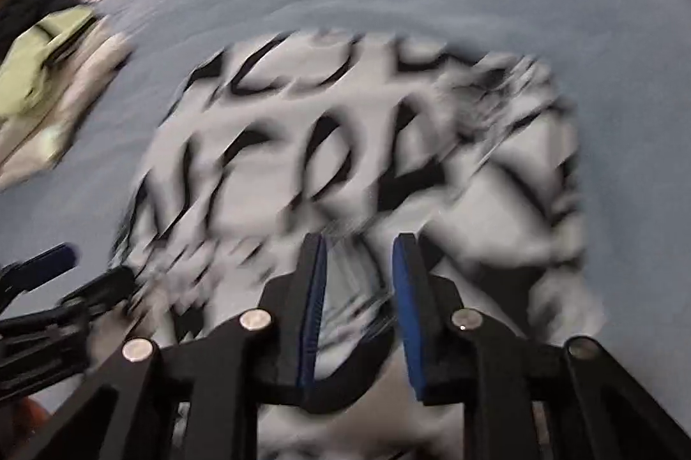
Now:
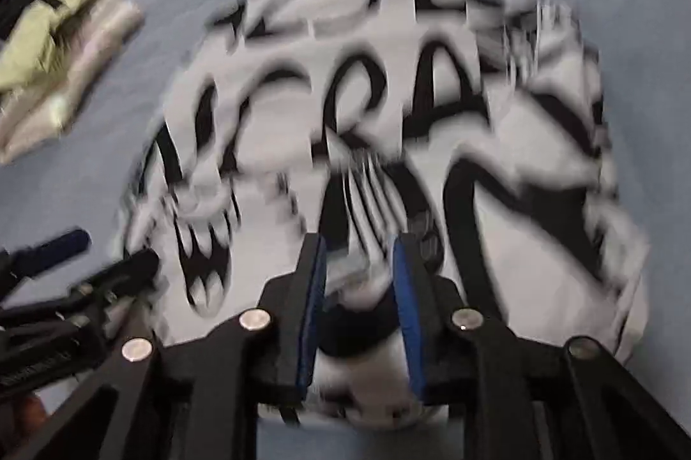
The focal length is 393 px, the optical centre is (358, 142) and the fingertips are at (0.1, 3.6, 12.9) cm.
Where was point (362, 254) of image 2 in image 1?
[333, 318]
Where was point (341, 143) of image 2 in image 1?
[316, 210]
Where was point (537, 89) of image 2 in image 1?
[503, 159]
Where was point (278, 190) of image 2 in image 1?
[256, 251]
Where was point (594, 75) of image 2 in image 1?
[568, 135]
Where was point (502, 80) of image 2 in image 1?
[473, 145]
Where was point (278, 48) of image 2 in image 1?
[259, 106]
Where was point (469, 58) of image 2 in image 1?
[442, 121]
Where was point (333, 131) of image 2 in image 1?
[309, 197]
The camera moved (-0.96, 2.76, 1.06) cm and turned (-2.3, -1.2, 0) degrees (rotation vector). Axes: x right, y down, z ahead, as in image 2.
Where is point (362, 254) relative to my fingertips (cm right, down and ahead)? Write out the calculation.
In image 1: (333, 318)
Lens distortion: too large to triangulate
Depth ~ 16.3 cm
Right of the camera ~ 0.2 cm
Down from the camera ~ 4.8 cm
From the fingertips = (right, down, depth) - fingertips = (0.2, 4.8, 16.3) - (0.1, 3.6, 12.9) = (0.1, 1.2, 3.4) cm
Between the fingers? no
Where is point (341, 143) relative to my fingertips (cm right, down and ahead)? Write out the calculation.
In image 1: (316, 210)
Lens distortion: small
Without the rotation = (316, 210) rotated by (2.3, 1.2, 0) degrees = (325, 194)
Parallax in y = 194 - 143 = 51 px
Pixels from centre = 194 - 142 = 52 px
Depth = (focal length * move down - pixels from centre * move ahead) / parallax = (393 * 2.76 - 52 * 1.06) / 51 = (1084.68 - 55.12) / 51 = 1029.56 / 51 = 20.2 cm
Right of the camera = (x - centre x) * depth / focal length = (341 - 358) * 20.2 / 393 = -0.9 cm
Down from the camera = (y - centre y) * depth / focal length = (143 - 142) * 20.2 / 393 = 0.1 cm
From the fingertips = (right, down, depth) - fingertips = (-0.9, 0.1, 20.2) - (0.1, 3.6, 12.9) = (-1.0, -3.5, 7.3) cm
Between the fingers? no
